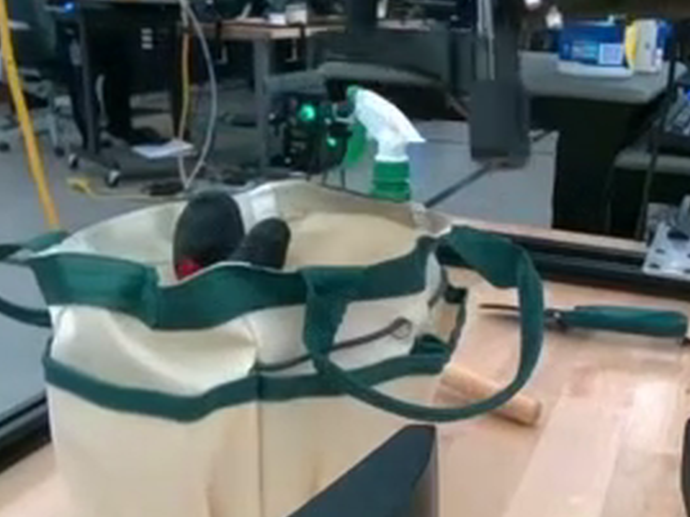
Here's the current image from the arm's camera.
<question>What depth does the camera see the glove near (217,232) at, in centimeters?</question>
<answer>39.3 centimeters</answer>
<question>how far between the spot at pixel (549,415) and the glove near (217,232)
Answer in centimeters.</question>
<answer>23.7 centimeters</answer>
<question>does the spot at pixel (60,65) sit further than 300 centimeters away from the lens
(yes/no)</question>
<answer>yes</answer>
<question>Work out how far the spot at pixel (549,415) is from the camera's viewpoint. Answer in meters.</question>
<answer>0.499 meters</answer>
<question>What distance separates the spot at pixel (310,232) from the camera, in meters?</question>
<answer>0.441 meters</answer>
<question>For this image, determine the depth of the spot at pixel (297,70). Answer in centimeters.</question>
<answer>505.5 centimeters</answer>
